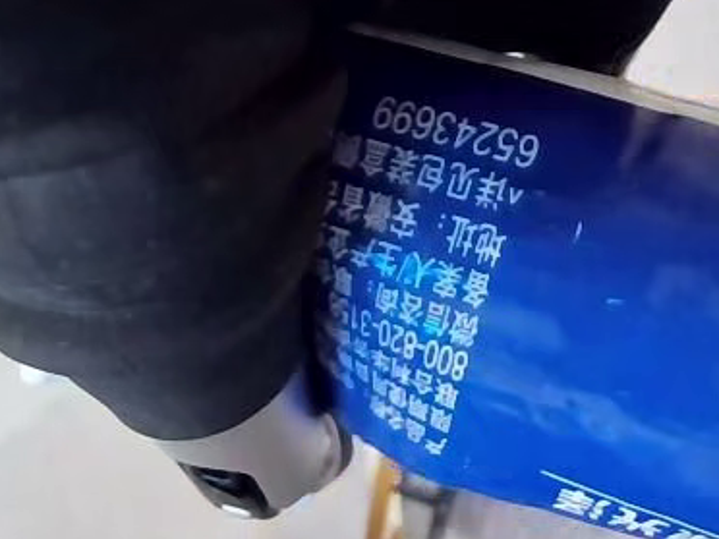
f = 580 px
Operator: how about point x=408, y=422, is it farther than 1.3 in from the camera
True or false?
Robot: true
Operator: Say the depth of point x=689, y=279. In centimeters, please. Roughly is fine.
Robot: 6 cm
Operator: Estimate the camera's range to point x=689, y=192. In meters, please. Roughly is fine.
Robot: 0.06 m
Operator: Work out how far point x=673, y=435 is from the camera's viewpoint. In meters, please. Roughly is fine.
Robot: 0.06 m
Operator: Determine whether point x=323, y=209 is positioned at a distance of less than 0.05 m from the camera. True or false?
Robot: false
